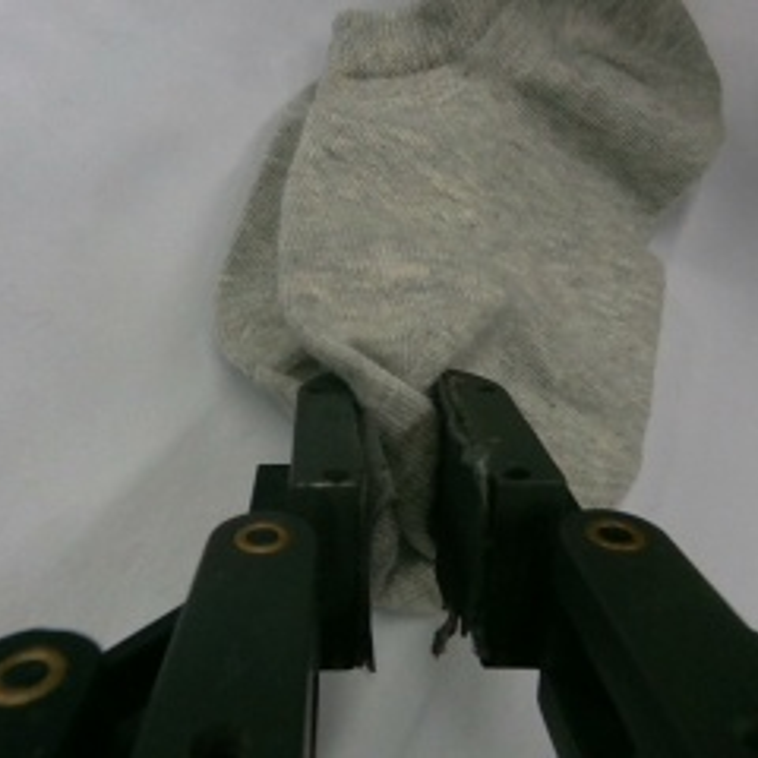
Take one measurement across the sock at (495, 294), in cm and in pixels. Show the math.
True size: about 8.5 cm
Edge pixels: (239, 231), (659, 335)
Size in the image = sqrt((659 - 239)^2 + (335 - 231)^2) = 433 px
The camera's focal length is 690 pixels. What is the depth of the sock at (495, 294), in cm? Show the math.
Distance from the camera = focal length * true size / size in the image = 690 * 8.5 / 433 = 13.5 cm
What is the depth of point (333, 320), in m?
0.102
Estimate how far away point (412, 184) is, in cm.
13.0
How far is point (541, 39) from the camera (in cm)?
15.9
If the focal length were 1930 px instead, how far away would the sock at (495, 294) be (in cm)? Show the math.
Distance from the camera = focal length * true size / size in the image = 1930 * 8.5 / 433 = 37.9 cm
